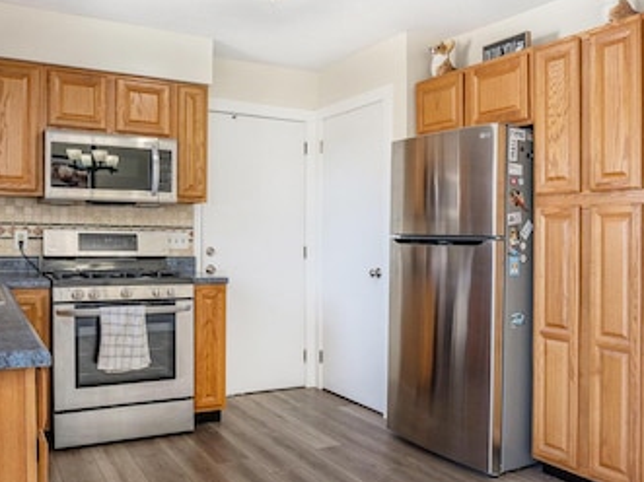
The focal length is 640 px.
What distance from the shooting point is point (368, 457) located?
3.35 m

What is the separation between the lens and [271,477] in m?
3.08

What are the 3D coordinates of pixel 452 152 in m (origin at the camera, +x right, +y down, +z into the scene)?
(0.67, -0.46, 3.28)

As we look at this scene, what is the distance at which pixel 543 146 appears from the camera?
3.10m

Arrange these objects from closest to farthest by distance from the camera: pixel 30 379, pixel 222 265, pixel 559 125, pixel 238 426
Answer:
pixel 30 379 < pixel 559 125 < pixel 238 426 < pixel 222 265

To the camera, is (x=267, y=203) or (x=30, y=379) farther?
(x=267, y=203)

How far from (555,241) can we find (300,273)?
2193 mm

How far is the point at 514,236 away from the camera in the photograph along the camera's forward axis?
3.13 metres

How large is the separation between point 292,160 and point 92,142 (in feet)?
5.01

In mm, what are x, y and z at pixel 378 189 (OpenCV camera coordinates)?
(371, -338, 4168)

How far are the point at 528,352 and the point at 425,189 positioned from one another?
1.01 meters

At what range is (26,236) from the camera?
3967mm

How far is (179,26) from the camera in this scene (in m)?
3.93

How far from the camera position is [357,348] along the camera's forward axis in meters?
4.40

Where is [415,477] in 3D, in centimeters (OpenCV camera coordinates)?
(46, 116, 310)

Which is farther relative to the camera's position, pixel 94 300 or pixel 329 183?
pixel 329 183

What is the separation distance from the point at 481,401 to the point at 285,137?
8.34ft

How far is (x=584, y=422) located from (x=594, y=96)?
4.87ft

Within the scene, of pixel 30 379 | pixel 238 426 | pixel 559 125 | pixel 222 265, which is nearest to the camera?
pixel 30 379

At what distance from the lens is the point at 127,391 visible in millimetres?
3582

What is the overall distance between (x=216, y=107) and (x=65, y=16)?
1147 millimetres

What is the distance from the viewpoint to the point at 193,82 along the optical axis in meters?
4.13

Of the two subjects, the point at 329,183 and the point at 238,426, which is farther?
the point at 329,183
